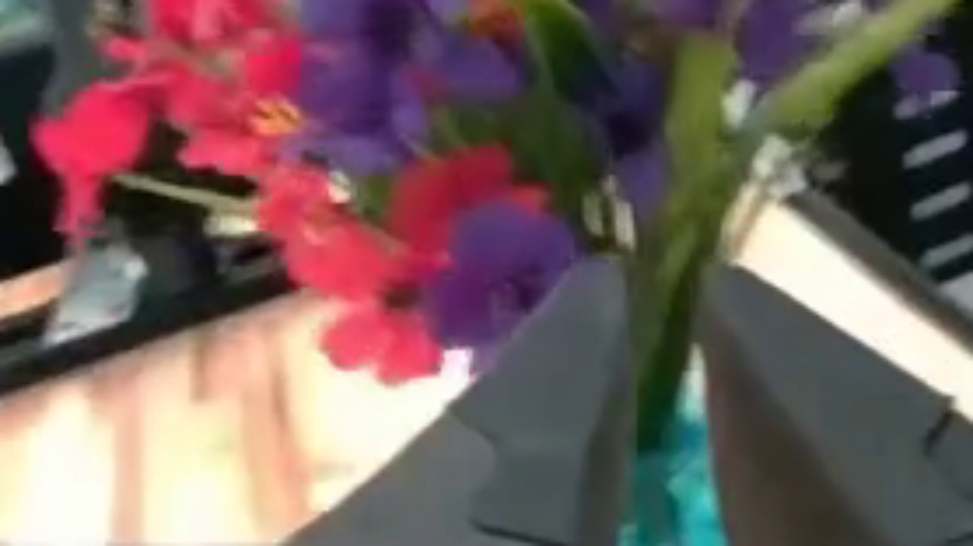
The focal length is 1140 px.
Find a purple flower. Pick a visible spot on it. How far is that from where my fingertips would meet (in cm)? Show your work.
Where the fingertips would meet: pixel (668, 313), depth: about 11.0 cm
Purple flower: pixel (519, 250), depth: about 21.2 cm
Ahead = object depth - fingertip depth = 21.2 - 11.0 = 10.2 cm
Right of the fingertips: about -1.8 cm
Down from the fingertips: about 0.6 cm
Total distance = sqrt(ahead^2 + right^2 + down^2) = sqrt(10.2^2 + (-1.8)^2 + 0.6^2) = 10.4 cm
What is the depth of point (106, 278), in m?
0.760
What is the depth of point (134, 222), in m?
0.737
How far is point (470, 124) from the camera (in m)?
0.212
